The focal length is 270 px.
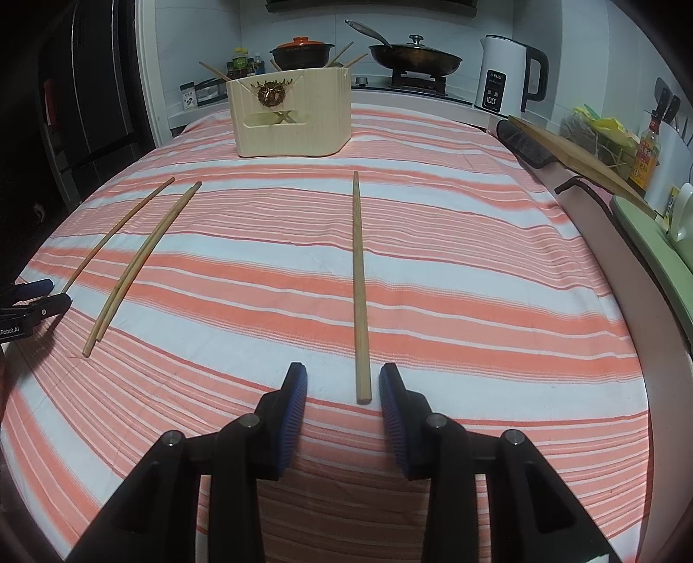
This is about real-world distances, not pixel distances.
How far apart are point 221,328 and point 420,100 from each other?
68.8 centimetres

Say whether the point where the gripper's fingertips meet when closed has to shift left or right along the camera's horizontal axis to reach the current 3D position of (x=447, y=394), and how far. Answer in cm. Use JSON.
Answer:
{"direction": "right", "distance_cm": 5.0}

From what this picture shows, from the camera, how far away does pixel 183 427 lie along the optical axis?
0.342ft

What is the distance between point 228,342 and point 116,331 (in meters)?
0.098

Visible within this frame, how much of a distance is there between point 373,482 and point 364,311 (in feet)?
0.302

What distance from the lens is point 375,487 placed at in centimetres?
9.1

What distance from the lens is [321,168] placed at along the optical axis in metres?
0.289

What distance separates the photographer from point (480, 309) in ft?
0.492

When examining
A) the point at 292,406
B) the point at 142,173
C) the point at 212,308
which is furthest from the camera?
the point at 142,173

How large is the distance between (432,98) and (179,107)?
874mm

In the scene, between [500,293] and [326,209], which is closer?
[500,293]

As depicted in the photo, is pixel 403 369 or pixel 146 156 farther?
pixel 146 156

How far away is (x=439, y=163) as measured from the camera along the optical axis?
301 millimetres

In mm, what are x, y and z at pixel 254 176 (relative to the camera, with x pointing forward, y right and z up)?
(281, -104, 147)

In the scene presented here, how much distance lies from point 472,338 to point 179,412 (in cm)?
16.4

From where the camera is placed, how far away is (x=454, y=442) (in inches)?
2.63

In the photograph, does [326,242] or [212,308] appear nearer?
[212,308]

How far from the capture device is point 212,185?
27.5cm

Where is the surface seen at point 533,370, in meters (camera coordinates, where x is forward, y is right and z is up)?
(0.120, 0.110, -0.040)

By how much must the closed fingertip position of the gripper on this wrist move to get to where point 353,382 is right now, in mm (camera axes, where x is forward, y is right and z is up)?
(-5, 4, -3)

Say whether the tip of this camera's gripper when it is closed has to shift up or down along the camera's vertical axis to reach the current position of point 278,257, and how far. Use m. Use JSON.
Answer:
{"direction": "up", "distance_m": 0.066}

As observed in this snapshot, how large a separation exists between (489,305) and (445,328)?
0.039m

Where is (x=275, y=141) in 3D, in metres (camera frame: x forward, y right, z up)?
(0.312, -0.092, 0.217)

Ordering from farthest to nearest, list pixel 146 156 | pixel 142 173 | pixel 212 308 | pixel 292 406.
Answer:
pixel 146 156 → pixel 142 173 → pixel 212 308 → pixel 292 406

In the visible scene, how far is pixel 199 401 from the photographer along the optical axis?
11.4 cm

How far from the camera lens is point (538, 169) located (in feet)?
0.915

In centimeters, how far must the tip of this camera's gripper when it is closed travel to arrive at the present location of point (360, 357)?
1.1
